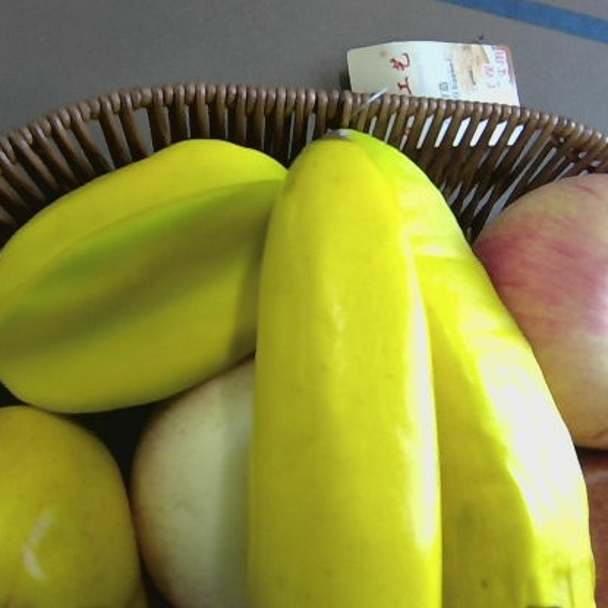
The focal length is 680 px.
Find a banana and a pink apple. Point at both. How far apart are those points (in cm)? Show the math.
Banana: pixel (345, 519), depth ≈ 13.2 cm
Pink apple: pixel (602, 260), depth ≈ 18.4 cm
Offset across the image ≈ 9.2 cm
Depth offset = 18.4 − 13.2 = 5.2 cm
Distance = √(offset across the image² + depth offset²) = √(9.2² + 5.2²) = 10.6 cm
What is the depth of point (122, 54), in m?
0.255
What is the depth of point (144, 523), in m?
0.174
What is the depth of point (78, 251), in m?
0.173
